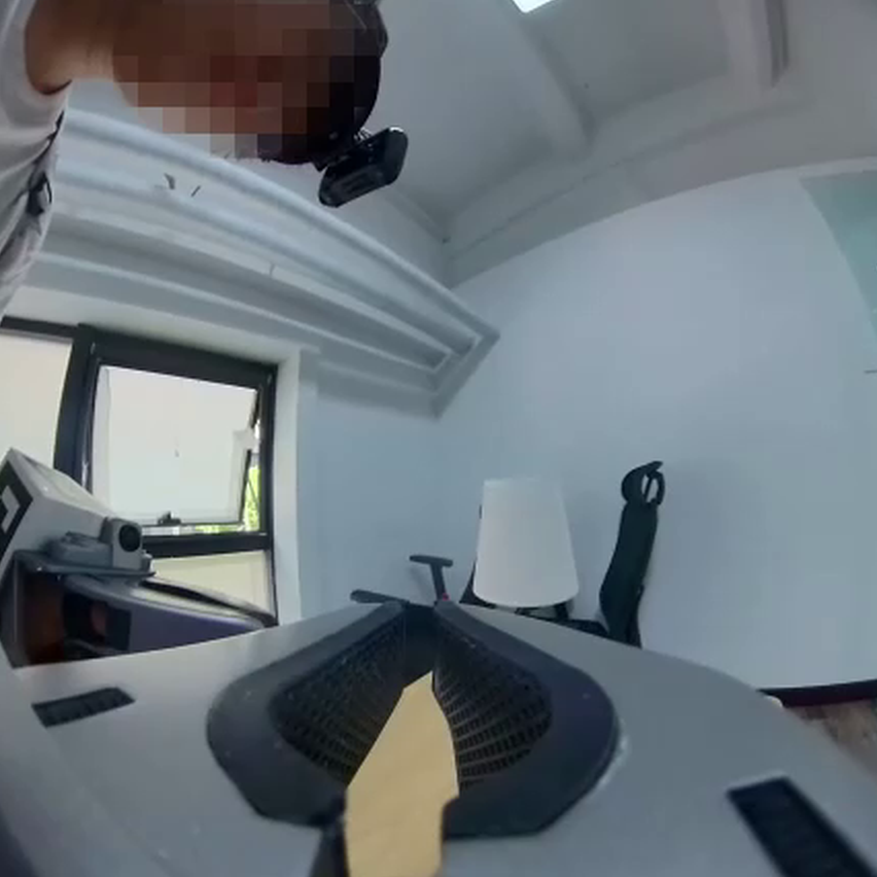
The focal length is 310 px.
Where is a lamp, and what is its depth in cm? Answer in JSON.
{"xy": [525, 556], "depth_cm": 38.9}
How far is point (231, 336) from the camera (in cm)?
122.2
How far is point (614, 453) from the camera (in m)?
1.276
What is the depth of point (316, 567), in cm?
133.8
